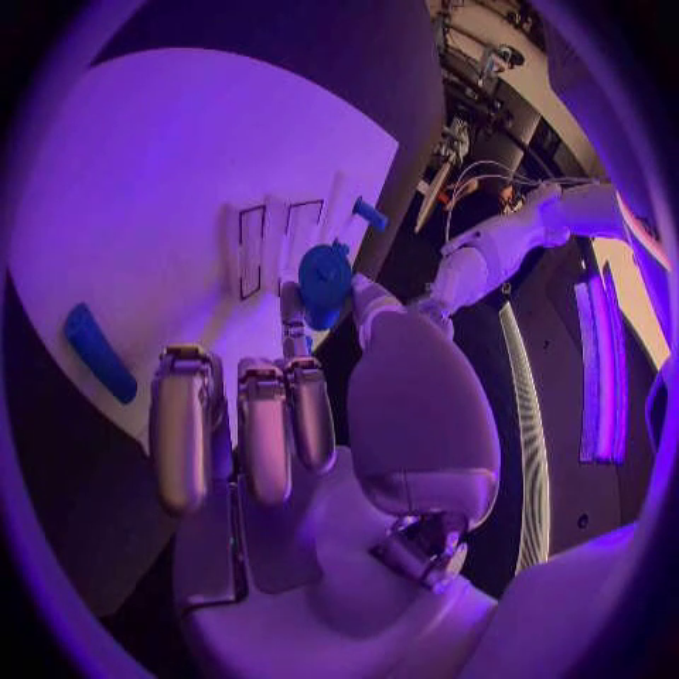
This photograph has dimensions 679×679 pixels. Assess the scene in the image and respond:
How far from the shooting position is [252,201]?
0.328 feet

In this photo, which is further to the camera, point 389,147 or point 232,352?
point 389,147

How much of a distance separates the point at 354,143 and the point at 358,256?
0.240 metres

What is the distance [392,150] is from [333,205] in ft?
0.493

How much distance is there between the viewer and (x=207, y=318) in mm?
118

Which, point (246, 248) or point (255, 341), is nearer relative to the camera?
point (246, 248)

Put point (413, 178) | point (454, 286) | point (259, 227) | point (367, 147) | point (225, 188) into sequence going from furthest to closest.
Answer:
1. point (413, 178)
2. point (454, 286)
3. point (367, 147)
4. point (259, 227)
5. point (225, 188)

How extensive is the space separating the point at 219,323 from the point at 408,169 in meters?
0.445

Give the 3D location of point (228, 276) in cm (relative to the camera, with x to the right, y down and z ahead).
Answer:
(-7.3, -3.5, 11.7)

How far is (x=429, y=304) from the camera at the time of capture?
0.314m

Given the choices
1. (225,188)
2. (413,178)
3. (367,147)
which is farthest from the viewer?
(413,178)

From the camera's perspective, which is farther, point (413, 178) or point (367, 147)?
point (413, 178)

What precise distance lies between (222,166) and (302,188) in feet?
0.233

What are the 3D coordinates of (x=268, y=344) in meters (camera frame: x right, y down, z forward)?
(-0.080, 0.004, 0.224)

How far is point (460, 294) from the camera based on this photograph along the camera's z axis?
0.304m

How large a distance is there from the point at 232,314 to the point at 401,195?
1.545 feet

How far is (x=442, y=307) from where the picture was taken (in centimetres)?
30.5

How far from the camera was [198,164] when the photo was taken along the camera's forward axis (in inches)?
2.38

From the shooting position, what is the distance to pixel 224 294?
12.3cm

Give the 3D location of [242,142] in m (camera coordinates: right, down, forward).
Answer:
(-0.047, -0.082, 0.071)

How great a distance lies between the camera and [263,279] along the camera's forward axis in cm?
13.3

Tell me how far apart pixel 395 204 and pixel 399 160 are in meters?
0.148

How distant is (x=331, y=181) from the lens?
0.154m
